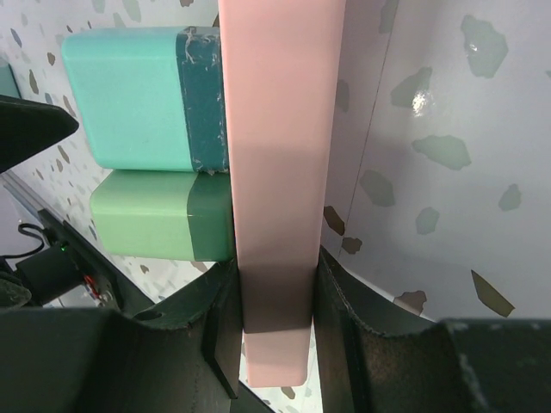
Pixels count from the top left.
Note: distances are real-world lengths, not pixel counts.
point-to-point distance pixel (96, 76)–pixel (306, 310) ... 10cm
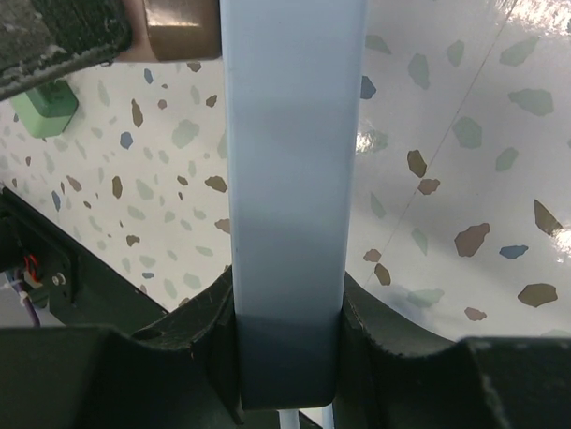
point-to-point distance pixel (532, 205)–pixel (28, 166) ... 43cm
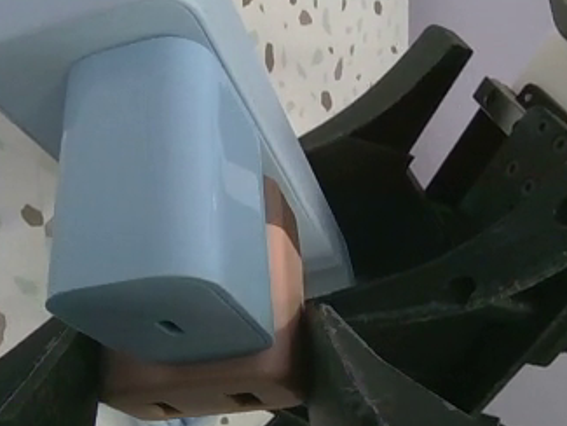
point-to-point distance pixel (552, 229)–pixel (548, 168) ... 3cm
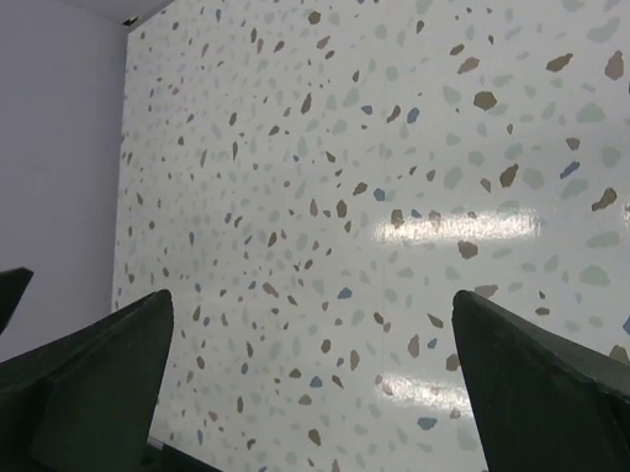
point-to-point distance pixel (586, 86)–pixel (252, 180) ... 39cm
